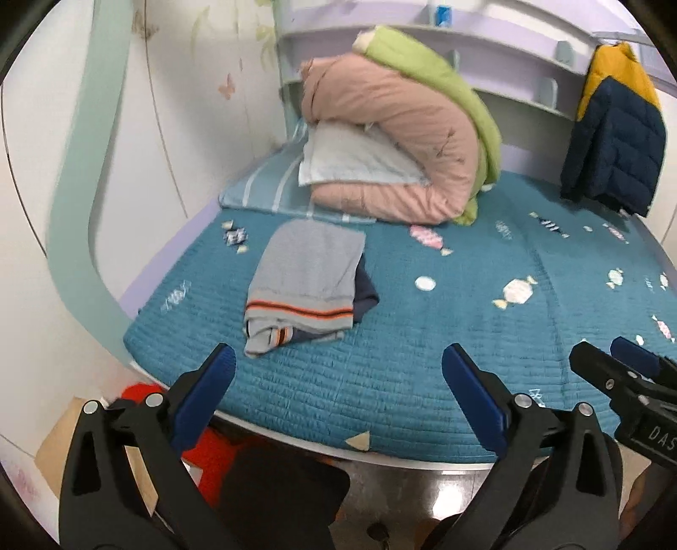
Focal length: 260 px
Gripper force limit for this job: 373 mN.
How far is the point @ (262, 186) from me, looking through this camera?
0.752 m.
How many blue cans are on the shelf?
One
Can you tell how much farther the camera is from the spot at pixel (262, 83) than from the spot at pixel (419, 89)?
0.291 m.
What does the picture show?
A wide-angle view of a bed with a teal candy-patterned cover, folded clothes and piled bedding, with black and blue grippers in the foreground.
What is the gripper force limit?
373 mN
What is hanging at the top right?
A navy and yellow jacket
